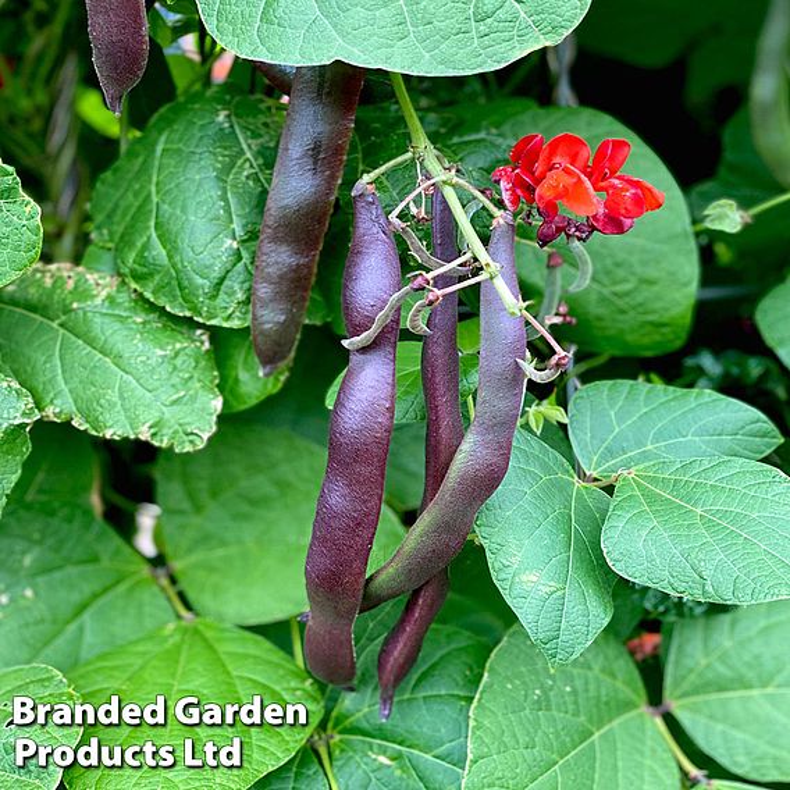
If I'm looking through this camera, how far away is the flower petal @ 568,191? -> 53.8 cm
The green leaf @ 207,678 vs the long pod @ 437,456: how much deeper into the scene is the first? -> 8.9 cm
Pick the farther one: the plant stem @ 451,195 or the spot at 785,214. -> The spot at 785,214
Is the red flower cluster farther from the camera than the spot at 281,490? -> No
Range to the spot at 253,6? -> 55.0 cm
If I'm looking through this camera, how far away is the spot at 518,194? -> 54.9 cm
